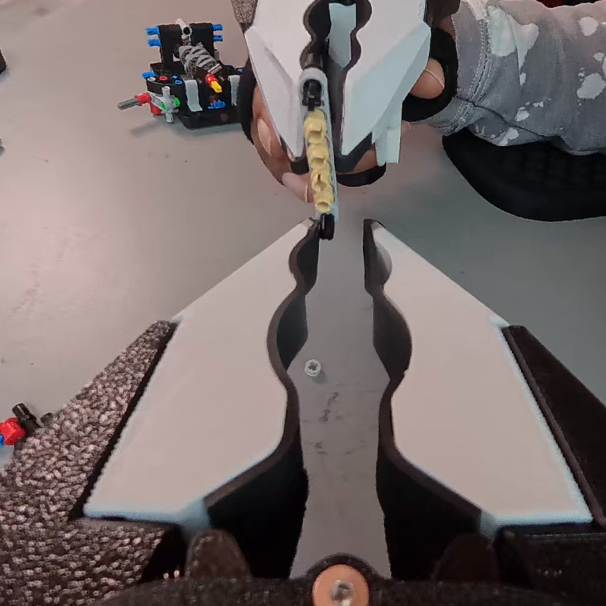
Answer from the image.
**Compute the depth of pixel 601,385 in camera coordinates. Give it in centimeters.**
24.3 centimeters

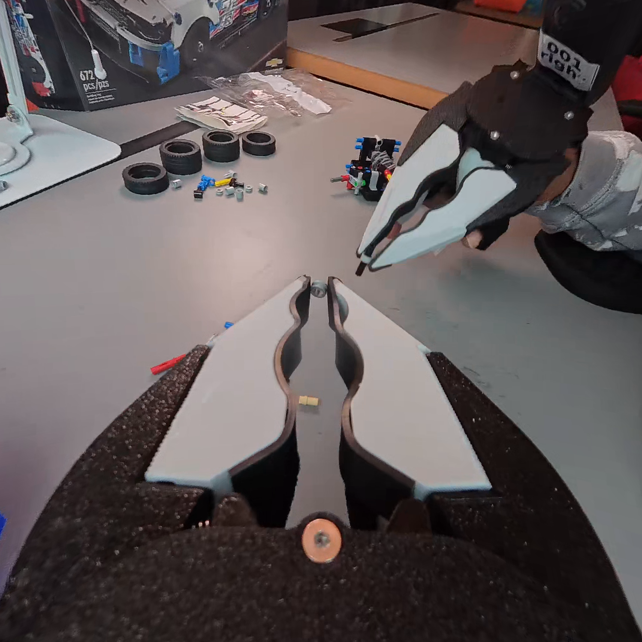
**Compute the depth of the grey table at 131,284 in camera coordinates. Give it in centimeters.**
27.1 centimeters

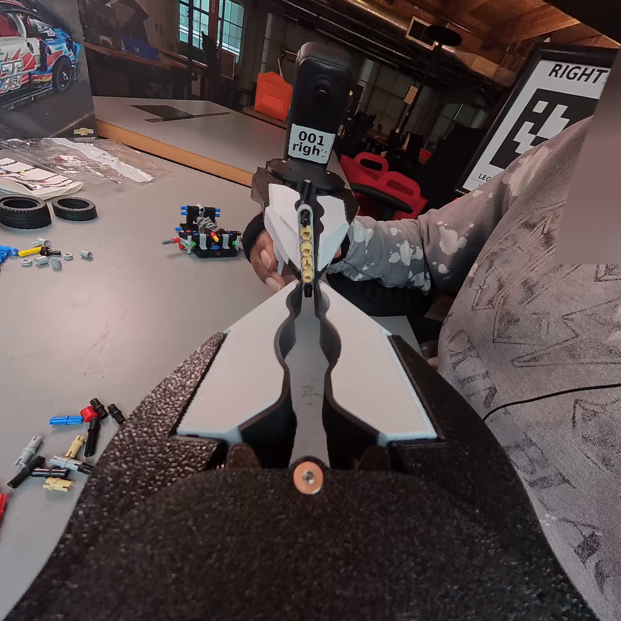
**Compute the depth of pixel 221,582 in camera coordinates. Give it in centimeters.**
3.9 centimeters

